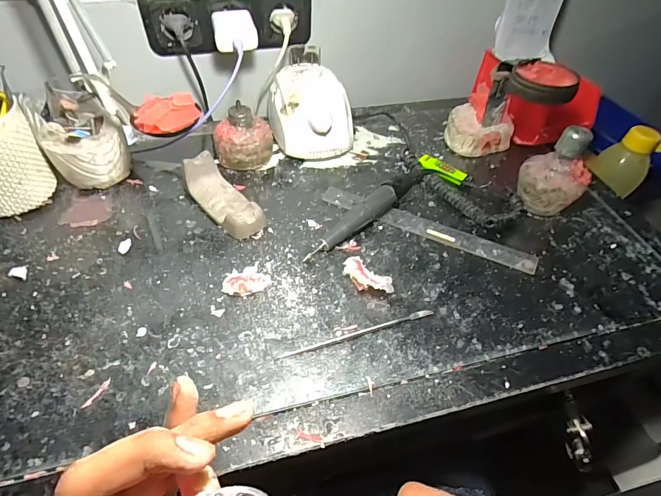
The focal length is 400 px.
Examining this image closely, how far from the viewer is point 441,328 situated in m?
0.39

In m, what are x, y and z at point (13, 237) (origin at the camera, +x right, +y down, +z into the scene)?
(-0.348, -0.011, 0.434)

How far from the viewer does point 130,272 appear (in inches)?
16.21

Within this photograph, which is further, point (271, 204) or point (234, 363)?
point (271, 204)

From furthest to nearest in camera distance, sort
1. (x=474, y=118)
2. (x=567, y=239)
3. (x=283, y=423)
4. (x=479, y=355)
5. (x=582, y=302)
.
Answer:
(x=474, y=118) → (x=567, y=239) → (x=582, y=302) → (x=479, y=355) → (x=283, y=423)

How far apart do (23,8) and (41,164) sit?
0.19 metres

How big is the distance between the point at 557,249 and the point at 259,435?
0.39 meters

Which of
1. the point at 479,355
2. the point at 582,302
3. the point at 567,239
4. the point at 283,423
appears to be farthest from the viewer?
the point at 567,239

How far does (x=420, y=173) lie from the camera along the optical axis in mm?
512

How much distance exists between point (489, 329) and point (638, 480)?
15.74 inches

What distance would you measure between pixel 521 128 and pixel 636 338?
0.33 meters

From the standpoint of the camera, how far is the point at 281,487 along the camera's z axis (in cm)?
40.1

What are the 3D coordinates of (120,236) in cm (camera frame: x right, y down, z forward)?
(-23.5, -1.3, 44.3)

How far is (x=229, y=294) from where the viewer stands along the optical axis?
1.311 ft

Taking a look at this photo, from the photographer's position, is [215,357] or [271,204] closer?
[215,357]

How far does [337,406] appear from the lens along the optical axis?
1.105ft

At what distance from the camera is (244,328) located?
1.238 feet

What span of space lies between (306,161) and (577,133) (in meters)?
0.33

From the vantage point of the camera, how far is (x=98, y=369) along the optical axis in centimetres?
34.3

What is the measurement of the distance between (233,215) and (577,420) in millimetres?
433

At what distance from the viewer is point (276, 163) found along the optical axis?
21.57 inches

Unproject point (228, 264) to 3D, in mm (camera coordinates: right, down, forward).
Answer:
(-110, 18, 426)

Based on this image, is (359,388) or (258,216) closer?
(359,388)
